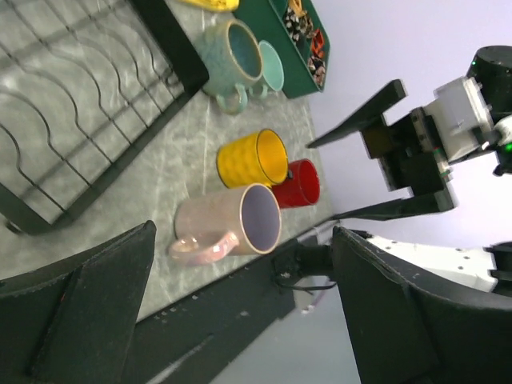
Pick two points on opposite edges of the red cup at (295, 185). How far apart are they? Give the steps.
True span ≈ 7.7 cm
Edges: (290, 164), (300, 205)
Span in the image = √((300 − 290)² + (205 − 164)²) = 42 px
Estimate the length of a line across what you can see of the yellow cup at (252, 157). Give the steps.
True span ≈ 11.7 cm
Edges: (216, 159), (287, 156)
Span in the image = √((287 − 216)² + (159 − 156)²) = 71 px
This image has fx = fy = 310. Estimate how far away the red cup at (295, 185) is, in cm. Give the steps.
Depth = focal length × true span / span in the image = 310 × 7.7 / 42 = 56.8 cm
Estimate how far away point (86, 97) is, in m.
0.35
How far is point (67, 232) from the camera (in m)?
0.31
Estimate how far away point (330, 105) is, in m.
0.87
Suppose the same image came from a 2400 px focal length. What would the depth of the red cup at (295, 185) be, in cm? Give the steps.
Depth = focal length × true span / span in the image = 2400 × 7.7 / 42 = 440.0 cm
